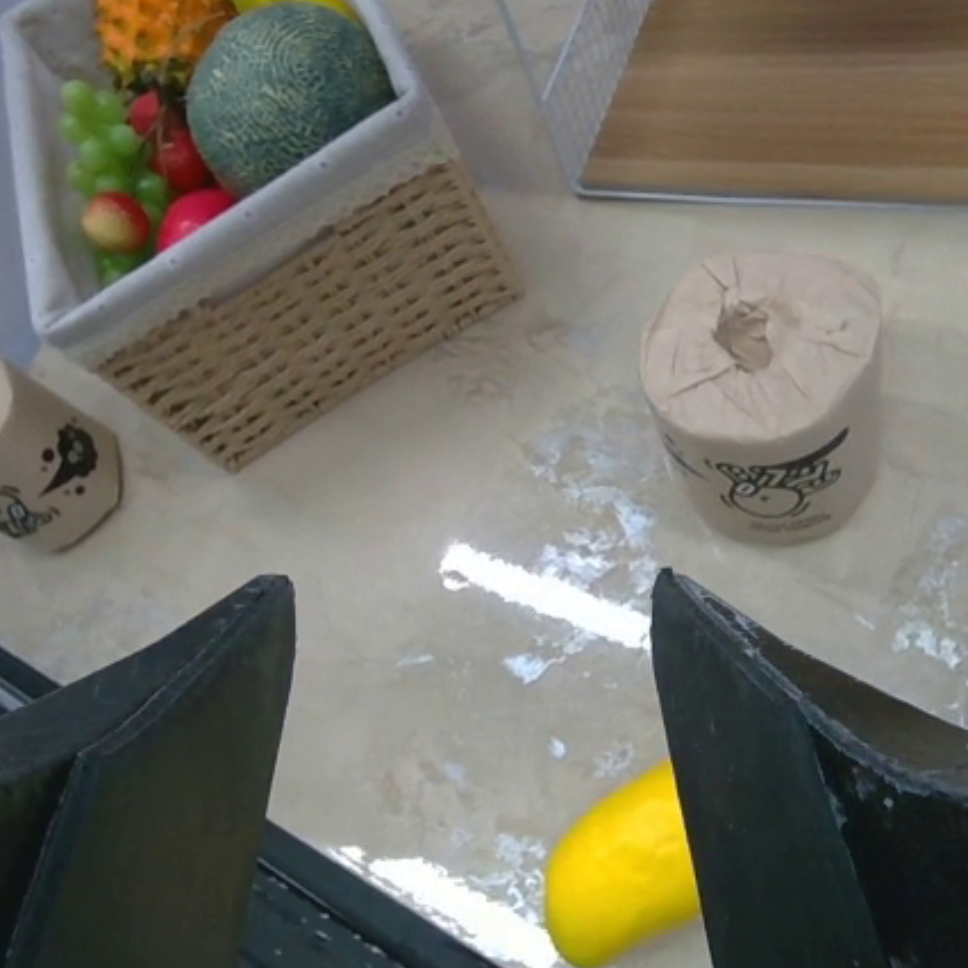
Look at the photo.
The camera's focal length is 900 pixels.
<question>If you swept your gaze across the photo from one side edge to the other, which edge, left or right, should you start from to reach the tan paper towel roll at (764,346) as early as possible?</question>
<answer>Right</answer>
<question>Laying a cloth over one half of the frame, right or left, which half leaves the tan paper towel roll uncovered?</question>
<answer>Left</answer>
